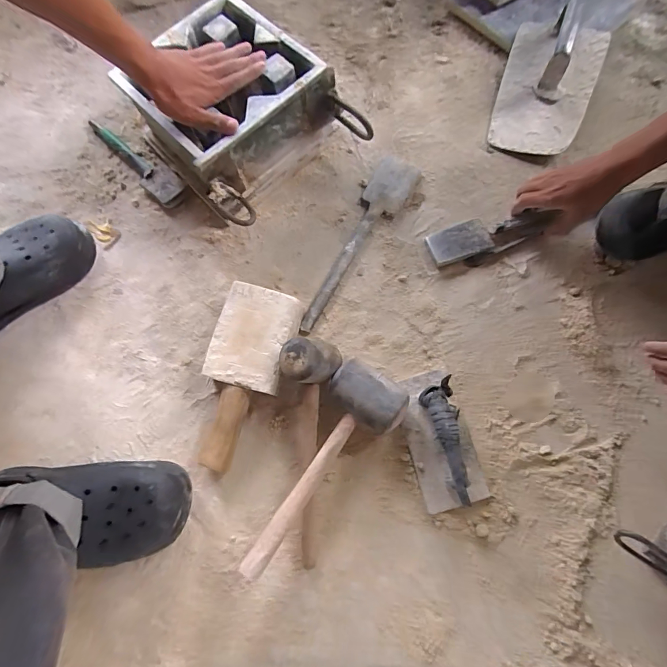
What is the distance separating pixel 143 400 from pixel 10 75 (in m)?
0.683

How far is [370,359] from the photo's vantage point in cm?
58.5

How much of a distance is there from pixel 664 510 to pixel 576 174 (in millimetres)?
453

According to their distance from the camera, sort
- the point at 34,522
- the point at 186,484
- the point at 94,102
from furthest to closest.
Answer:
the point at 94,102 → the point at 186,484 → the point at 34,522

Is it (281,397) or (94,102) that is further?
(94,102)

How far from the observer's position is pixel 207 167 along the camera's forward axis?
523 millimetres

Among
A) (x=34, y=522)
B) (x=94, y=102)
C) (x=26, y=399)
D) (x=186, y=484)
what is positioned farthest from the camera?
(x=94, y=102)

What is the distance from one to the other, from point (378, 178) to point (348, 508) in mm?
507

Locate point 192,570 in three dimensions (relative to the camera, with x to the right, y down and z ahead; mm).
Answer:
(-184, 309, 516)

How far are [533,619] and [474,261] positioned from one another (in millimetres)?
483

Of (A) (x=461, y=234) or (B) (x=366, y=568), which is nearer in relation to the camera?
(B) (x=366, y=568)

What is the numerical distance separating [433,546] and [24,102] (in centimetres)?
100.7

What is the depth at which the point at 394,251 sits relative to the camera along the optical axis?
0.626 meters

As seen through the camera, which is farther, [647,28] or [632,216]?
[647,28]

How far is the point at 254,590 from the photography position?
0.515 m

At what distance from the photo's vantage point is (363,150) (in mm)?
674

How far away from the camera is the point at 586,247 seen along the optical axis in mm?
606

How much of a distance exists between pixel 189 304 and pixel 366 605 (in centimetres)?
48.5

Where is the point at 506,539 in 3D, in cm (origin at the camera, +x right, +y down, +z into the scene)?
(22.5, 27.0, 51.6)

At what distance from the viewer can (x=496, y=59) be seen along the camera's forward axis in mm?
708

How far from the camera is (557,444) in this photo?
1.783ft

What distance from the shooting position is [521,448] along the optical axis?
54.5cm

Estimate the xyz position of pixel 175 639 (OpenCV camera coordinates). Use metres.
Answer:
(-0.199, 0.385, 0.497)
